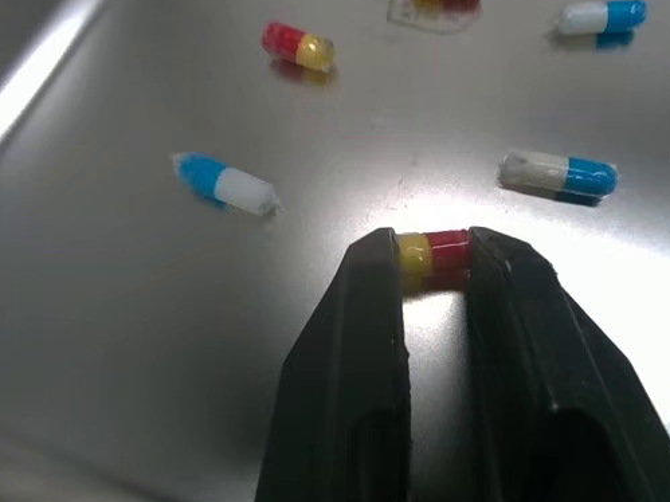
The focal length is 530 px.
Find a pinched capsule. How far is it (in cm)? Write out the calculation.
Pixel: (313, 53)
Edge pixels: (262, 35), (333, 58)
Span in pixels = sqrt((333 - 262)^2 + (58 - 35)^2) = 75 px
Physical span: about 1.8 cm
Depth = focal length * physical span / span in pixels = 530 * 1.8 / 75 = 12.7 cm
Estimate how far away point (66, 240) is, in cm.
11.3
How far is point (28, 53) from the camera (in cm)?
12.9
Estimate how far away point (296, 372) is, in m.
0.067
